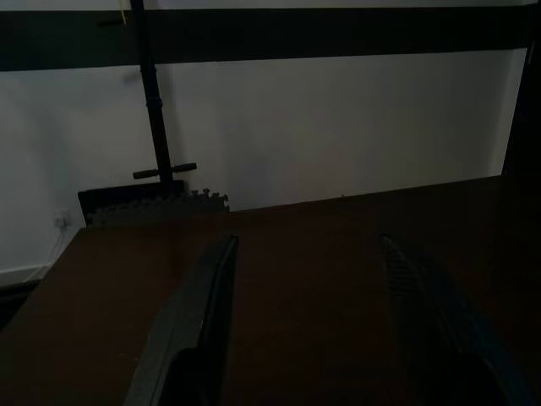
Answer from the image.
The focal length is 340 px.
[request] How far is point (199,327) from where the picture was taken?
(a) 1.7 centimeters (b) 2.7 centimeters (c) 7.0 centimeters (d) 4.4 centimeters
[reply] c
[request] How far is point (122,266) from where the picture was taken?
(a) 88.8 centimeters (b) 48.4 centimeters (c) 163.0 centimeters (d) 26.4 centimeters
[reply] b
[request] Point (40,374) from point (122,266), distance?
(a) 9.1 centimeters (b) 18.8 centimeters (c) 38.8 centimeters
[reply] b
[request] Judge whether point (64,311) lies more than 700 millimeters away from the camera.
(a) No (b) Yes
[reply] a
